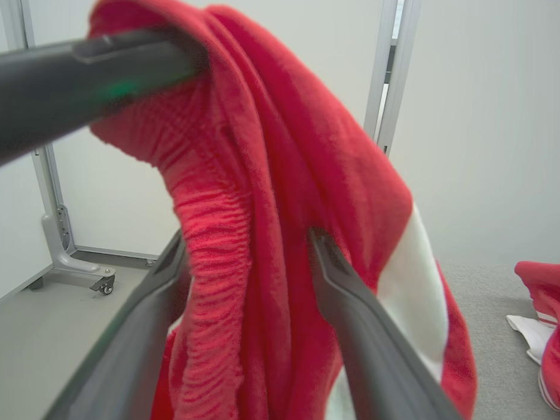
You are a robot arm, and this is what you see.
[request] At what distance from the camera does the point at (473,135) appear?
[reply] 0.787 metres
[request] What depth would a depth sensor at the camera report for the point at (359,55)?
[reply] 0.746 metres
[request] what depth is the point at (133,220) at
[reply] 0.929 metres
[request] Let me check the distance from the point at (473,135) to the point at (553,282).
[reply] 0.537 metres
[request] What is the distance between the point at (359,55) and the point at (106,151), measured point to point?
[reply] 0.768 metres
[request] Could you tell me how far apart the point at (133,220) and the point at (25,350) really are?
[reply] 0.457 metres
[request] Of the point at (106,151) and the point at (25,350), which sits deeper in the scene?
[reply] The point at (106,151)
